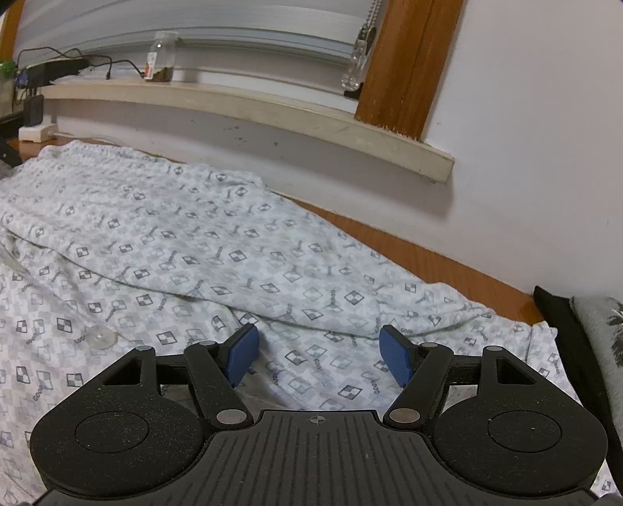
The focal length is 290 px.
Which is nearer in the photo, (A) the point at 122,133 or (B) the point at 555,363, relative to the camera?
(B) the point at 555,363

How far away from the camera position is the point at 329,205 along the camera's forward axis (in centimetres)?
34.8

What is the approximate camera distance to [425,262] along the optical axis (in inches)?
11.92

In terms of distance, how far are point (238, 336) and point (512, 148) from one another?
1.047 feet

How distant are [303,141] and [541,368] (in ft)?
1.079

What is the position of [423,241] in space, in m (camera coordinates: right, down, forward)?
(0.133, -0.014, 0.332)

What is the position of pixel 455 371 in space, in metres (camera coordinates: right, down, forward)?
(0.044, 0.037, 0.078)

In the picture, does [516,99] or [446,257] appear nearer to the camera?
[516,99]

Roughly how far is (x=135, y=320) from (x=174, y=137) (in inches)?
12.60

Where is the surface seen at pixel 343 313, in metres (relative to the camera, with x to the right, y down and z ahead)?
(0.021, 0.039, 0.190)

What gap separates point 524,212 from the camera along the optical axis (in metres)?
0.276

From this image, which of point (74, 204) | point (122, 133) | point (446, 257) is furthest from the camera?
point (122, 133)

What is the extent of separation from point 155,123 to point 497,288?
518mm

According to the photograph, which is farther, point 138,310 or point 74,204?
point 74,204

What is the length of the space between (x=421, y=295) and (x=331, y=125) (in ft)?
0.597

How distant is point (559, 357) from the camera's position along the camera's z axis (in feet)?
0.535

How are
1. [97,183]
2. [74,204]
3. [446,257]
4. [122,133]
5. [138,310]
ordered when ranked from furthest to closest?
[122,133] → [446,257] → [97,183] → [74,204] → [138,310]

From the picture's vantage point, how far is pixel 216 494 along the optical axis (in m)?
0.034

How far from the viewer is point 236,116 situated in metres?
0.294

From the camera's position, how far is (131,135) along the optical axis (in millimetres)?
387

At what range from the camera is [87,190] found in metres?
0.237

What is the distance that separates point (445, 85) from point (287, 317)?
271 mm

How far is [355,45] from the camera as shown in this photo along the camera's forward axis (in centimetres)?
28.3
